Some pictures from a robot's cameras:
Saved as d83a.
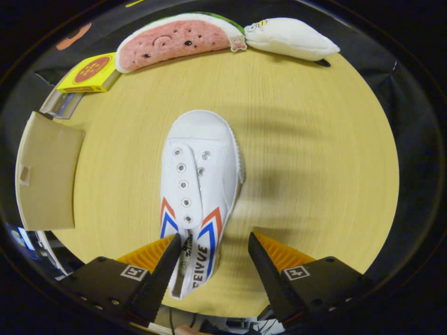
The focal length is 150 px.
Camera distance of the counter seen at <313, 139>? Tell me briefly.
Roughly 0.187 meters.
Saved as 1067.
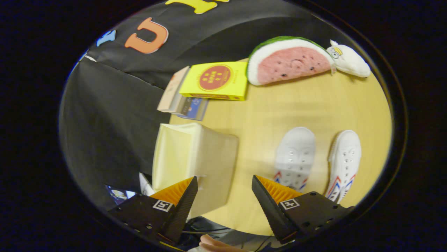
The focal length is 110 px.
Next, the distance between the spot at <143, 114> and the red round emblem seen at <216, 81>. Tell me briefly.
Just about 0.789 meters.
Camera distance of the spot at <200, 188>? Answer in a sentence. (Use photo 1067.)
It's 0.193 meters away.
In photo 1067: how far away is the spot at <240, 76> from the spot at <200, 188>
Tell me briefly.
About 0.385 meters, straight-line.
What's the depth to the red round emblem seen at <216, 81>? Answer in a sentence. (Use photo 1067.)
The red round emblem seen at <216, 81> sits about 0.366 meters away.
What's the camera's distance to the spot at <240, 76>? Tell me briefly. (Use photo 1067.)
0.343 meters, roughly.
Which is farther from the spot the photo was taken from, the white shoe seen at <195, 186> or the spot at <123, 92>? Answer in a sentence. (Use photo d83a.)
The spot at <123, 92> is farther.
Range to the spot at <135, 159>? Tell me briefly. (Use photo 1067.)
Estimated at 0.764 meters.
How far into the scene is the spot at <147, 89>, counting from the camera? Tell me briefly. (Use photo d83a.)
About 0.238 meters.
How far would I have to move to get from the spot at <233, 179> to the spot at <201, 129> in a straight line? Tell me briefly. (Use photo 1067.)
Somewhere around 0.204 meters.
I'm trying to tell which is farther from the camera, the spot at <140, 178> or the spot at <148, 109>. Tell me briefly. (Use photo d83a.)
The spot at <148, 109>, I'd say.
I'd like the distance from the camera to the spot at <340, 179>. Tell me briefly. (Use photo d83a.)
Looks like 0.169 meters.
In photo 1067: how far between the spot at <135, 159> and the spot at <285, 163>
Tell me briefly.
Straight line: 1.163 meters.
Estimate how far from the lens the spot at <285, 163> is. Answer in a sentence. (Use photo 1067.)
It's roughly 0.237 meters from the lens.
